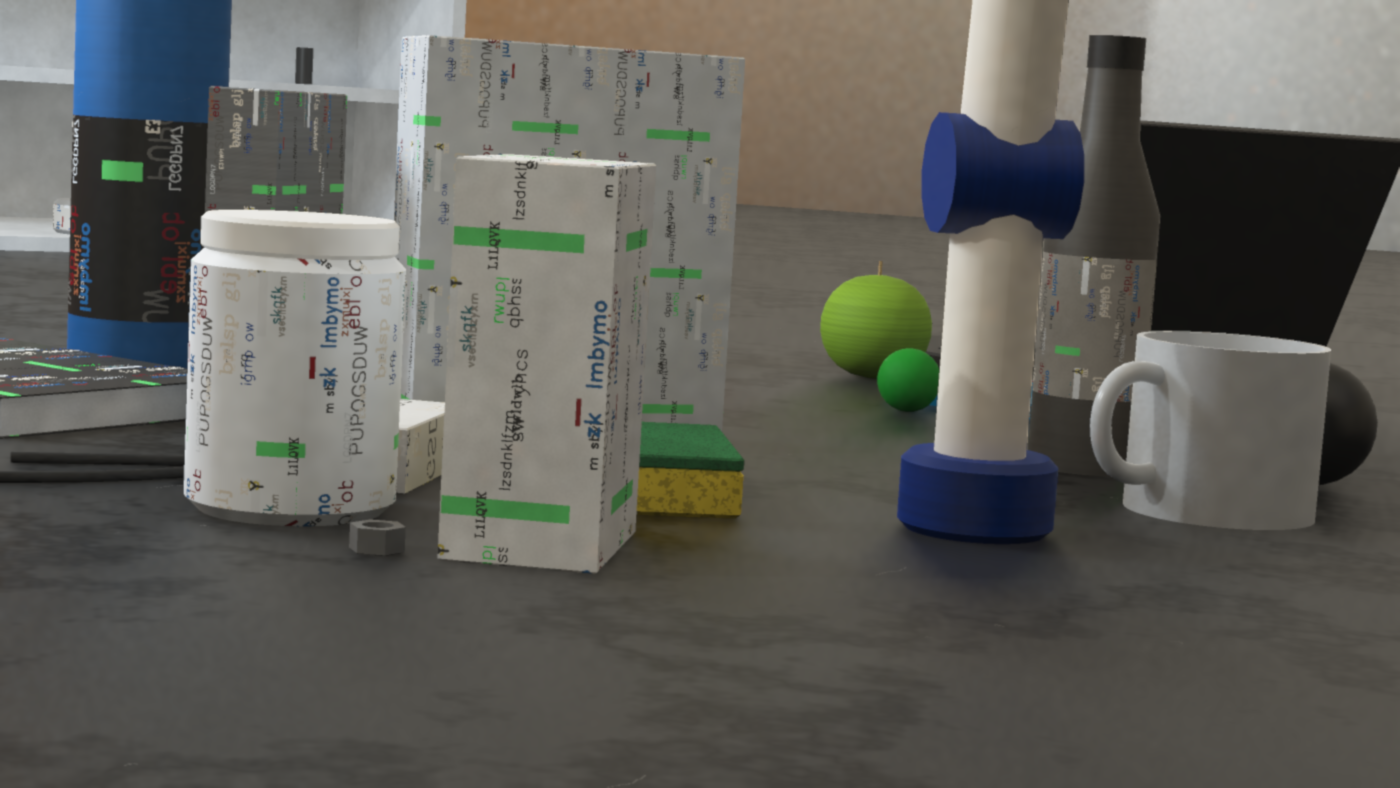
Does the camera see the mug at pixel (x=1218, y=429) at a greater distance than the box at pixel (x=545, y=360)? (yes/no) yes
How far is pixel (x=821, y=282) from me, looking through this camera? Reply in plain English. Somewhere near 2.511 metres.
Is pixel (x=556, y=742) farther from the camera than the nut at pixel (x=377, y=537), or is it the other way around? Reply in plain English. The nut at pixel (x=377, y=537), it's more distant.
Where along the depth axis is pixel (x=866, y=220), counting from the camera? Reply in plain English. Approximately 4.241 metres.
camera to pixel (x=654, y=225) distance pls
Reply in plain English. Looks like 1.154 metres.
